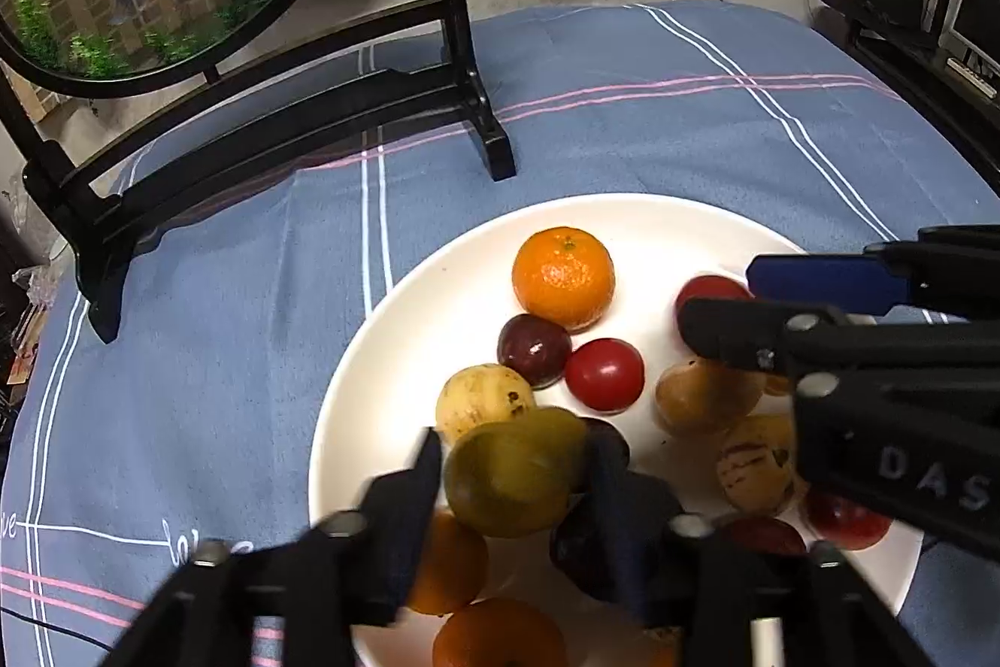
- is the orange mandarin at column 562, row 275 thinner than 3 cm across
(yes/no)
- no
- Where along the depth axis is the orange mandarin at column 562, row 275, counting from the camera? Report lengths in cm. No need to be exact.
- 19 cm
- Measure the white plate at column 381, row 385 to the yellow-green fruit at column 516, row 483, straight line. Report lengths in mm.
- 84 mm
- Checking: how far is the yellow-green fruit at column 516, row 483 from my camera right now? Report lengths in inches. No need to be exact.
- 5 in
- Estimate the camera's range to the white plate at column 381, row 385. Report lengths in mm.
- 189 mm
